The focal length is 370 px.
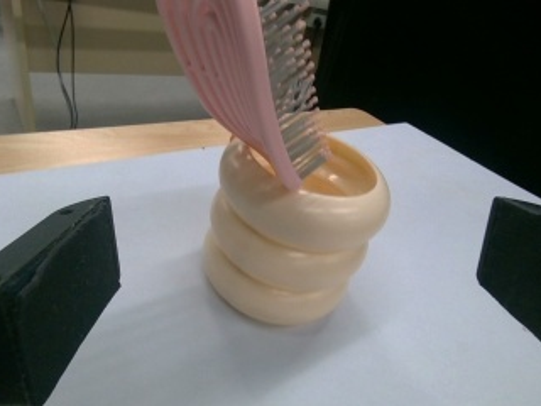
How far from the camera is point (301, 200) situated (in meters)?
0.184

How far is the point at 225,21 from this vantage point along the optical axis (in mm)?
125

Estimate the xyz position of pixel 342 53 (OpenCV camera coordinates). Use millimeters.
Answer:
(279, -584, 1438)

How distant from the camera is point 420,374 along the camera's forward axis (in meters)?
0.236

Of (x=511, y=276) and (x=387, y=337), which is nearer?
(x=511, y=276)

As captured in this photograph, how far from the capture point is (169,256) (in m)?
0.261

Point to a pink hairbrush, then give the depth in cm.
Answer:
(247, 76), 13.2 cm

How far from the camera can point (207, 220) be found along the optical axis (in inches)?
11.95

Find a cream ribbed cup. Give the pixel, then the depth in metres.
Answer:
[293, 242], 0.191 metres

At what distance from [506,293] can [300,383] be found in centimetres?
15.3

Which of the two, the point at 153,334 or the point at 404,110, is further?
the point at 404,110

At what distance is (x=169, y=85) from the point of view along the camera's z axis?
2243 mm

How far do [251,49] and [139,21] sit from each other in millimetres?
1448

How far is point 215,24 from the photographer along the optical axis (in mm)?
131

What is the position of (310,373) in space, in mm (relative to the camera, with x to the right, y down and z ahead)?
(23, 101, 217)

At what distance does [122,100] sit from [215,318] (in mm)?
1978

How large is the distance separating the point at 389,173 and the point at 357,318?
0.815ft

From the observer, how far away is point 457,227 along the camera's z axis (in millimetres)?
396

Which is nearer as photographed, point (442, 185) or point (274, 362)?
point (274, 362)
